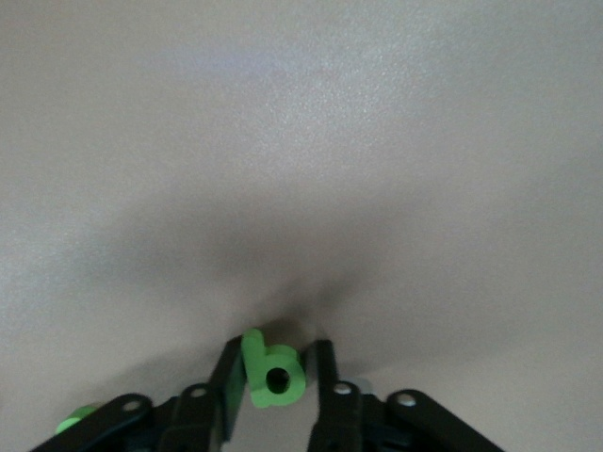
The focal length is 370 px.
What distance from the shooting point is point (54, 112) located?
139mm

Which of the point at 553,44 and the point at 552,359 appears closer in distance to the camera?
the point at 553,44

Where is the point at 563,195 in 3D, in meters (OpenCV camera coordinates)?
(0.104, -0.013, 0.145)

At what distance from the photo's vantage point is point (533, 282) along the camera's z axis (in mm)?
151

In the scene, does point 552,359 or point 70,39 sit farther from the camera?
point 552,359

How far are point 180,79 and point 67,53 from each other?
0.04 meters

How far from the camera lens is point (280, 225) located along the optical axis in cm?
14.6

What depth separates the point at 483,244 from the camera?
14.8 cm

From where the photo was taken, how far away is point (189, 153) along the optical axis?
142 millimetres

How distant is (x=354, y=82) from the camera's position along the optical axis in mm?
138

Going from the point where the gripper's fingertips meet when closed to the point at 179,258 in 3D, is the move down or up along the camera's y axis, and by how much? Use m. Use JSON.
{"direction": "up", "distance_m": 0.047}

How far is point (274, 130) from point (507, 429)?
16.5 centimetres

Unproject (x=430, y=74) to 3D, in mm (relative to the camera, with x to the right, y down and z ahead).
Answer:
(48, -58, 138)

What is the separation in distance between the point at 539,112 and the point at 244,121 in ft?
0.37

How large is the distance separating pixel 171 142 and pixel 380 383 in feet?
0.43

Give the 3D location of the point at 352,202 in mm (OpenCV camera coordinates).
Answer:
(20, -10, 145)

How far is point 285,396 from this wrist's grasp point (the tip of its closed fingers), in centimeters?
1.8

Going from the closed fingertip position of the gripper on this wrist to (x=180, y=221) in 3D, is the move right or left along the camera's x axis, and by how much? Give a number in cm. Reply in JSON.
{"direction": "left", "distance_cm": 3.9}

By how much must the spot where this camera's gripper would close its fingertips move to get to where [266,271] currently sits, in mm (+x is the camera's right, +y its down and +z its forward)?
(-5, -42, -14)

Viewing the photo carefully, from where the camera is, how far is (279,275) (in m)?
0.15

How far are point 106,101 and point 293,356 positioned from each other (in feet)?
0.41

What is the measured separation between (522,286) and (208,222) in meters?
0.13

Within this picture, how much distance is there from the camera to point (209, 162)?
142 millimetres

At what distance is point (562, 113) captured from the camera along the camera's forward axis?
0.14 metres
